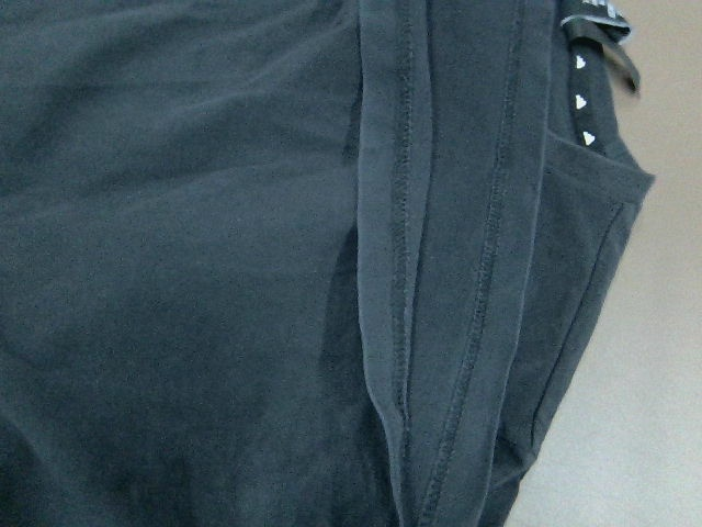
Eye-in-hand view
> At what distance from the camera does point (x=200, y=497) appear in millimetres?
176
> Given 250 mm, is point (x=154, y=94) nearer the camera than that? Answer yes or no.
yes
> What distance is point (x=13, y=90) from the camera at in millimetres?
188
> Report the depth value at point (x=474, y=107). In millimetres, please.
232
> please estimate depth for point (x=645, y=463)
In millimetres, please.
225
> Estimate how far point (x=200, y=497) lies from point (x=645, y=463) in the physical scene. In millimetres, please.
190
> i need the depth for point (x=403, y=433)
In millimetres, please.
195
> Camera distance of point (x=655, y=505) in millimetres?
223
